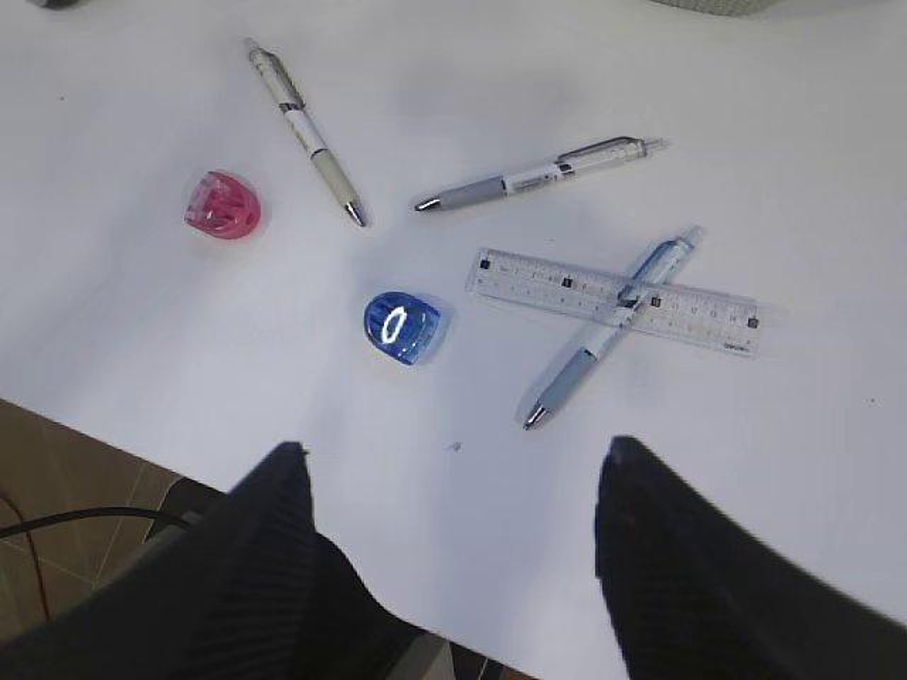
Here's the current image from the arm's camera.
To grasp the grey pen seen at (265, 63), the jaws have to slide left.
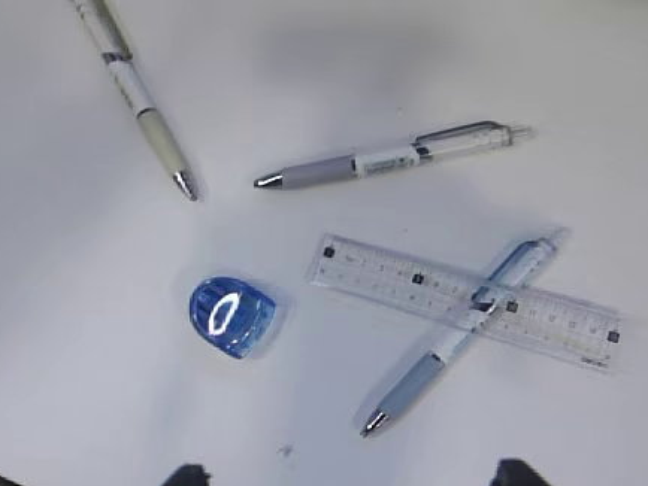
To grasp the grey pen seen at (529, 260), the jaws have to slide right.
